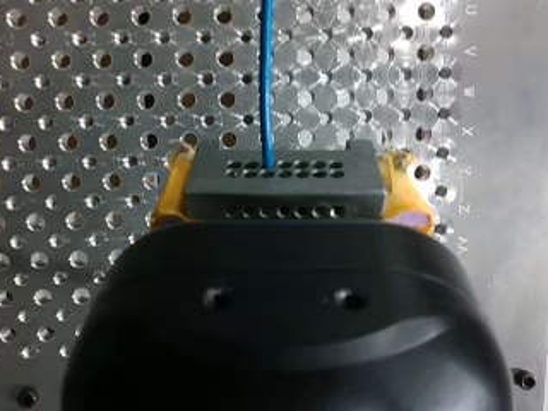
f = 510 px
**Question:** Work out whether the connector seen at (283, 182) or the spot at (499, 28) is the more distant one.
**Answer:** spot at (499, 28)

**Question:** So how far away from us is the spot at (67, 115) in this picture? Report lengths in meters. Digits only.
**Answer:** 0.257

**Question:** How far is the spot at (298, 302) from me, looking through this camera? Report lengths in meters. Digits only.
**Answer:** 0.076

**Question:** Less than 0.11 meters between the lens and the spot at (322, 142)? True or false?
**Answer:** false

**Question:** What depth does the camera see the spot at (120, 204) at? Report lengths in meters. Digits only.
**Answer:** 0.264

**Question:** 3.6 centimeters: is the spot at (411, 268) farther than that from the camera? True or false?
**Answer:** true

